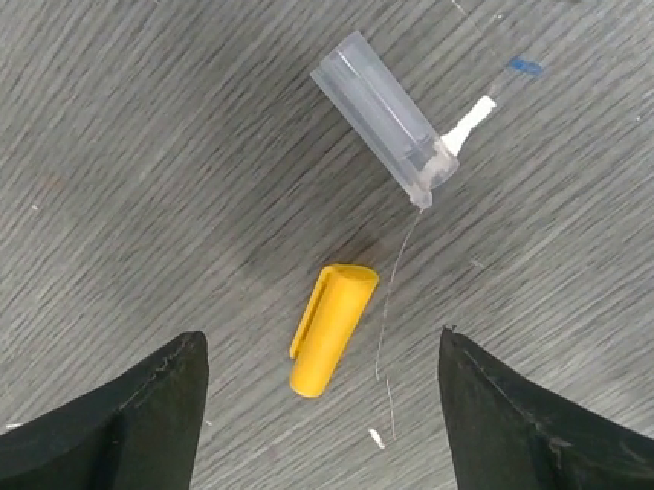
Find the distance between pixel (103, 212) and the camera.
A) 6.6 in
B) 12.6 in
A

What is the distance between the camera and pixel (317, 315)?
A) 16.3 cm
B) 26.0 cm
A

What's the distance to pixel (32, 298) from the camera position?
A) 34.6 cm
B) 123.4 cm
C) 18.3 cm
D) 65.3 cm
C

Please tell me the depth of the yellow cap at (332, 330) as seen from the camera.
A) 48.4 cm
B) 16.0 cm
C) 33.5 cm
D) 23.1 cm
B

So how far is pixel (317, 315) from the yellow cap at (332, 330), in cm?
0.6 cm

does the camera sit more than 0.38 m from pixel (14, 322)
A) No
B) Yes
A

